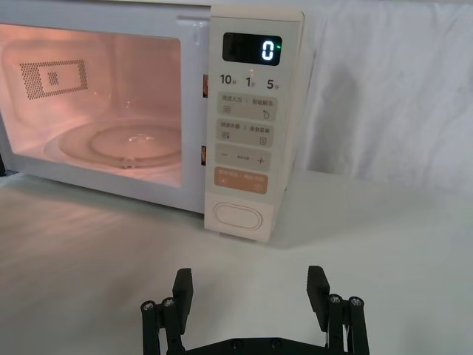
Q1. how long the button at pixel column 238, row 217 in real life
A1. 0.057 m.

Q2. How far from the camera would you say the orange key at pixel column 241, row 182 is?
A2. 0.315 m.

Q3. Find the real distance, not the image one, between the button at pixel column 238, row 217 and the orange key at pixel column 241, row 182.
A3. 0.046 m.

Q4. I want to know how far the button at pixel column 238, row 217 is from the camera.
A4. 0.336 m.

